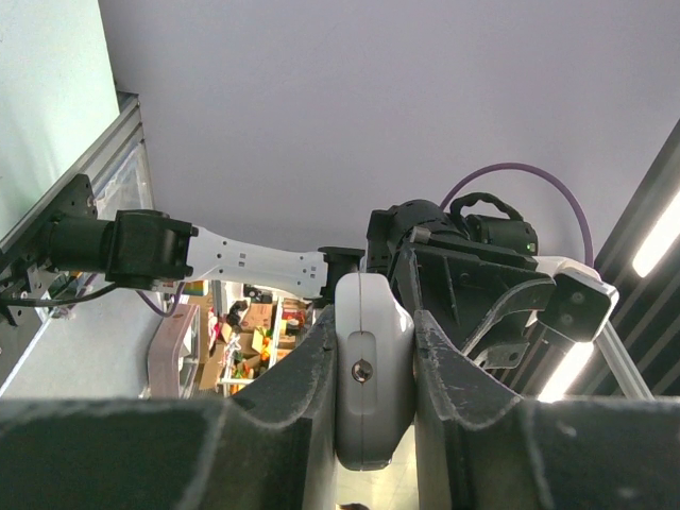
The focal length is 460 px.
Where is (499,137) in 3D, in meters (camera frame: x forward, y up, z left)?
(0.790, 0.210, -0.286)

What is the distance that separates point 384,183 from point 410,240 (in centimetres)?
58.7

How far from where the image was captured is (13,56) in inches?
18.33

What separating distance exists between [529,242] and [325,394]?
334mm

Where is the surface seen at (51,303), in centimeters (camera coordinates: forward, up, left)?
(46.7, -4.7, 27.6)

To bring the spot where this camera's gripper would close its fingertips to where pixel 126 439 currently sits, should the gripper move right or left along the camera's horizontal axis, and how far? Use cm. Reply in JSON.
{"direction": "left", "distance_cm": 2.9}

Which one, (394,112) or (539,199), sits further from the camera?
(539,199)

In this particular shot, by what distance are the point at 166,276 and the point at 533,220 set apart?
710 mm

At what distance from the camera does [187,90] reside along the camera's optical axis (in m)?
0.747

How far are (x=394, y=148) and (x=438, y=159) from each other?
8.4 centimetres

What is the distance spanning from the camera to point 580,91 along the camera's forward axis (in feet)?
2.408

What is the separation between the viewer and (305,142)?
80.1 centimetres

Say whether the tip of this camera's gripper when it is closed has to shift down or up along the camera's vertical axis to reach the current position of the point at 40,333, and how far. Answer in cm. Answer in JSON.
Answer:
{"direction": "down", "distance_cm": 6.9}

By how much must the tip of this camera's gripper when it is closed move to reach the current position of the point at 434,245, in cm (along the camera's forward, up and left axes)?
(13.6, 2.5, -4.6)

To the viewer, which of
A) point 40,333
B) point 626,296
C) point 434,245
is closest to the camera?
point 434,245

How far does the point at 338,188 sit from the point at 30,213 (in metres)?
0.482

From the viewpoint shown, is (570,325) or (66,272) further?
(66,272)

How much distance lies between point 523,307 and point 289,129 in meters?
0.598

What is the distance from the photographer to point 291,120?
0.777m

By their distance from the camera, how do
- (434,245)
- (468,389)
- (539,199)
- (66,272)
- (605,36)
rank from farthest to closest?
(539,199) > (605,36) > (66,272) > (434,245) > (468,389)

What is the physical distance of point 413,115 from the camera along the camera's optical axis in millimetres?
765

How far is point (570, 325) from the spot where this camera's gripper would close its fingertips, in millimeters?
217

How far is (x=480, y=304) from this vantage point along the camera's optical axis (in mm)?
259

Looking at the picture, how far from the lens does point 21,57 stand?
477 millimetres

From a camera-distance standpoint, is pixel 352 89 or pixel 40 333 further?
pixel 352 89

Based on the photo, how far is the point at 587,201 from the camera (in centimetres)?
87.7

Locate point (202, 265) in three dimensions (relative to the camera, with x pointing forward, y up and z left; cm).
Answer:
(55.1, -1.2, 15.9)
